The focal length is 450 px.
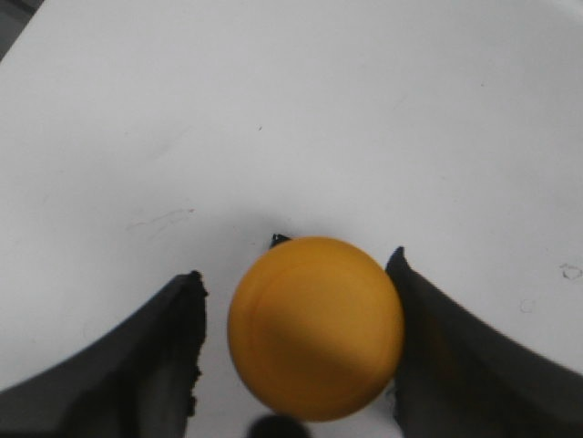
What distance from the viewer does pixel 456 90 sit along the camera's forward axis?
0.187 meters

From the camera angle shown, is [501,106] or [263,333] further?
[501,106]

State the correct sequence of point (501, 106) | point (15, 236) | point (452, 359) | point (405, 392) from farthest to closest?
point (501, 106) → point (15, 236) → point (405, 392) → point (452, 359)

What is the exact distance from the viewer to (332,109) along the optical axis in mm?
181

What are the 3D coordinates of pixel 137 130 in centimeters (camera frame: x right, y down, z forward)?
(-6.0, -2.6, 17.2)

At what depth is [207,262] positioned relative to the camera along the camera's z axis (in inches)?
6.64

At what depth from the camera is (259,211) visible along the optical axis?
17.3 centimetres

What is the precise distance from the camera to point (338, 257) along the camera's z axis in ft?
0.322

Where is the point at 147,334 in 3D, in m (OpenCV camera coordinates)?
(-0.029, 0.027, 0.089)

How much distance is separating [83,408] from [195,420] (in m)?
0.109

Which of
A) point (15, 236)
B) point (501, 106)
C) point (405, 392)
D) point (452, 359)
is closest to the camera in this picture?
point (452, 359)

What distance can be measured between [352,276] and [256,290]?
21 millimetres

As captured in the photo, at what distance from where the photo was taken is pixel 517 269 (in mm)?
180

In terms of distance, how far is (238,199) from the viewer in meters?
0.173

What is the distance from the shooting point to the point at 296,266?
97 mm

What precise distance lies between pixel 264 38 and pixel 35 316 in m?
0.135

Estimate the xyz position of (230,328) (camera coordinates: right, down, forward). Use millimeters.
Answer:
(-14, 28, 98)

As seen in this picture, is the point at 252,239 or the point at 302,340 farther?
the point at 252,239

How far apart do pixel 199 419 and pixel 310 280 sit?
97mm

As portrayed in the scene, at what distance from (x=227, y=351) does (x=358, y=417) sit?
0.054m

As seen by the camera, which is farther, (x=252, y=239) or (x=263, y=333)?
(x=252, y=239)

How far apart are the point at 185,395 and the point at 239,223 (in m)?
0.076

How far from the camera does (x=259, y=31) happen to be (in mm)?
182
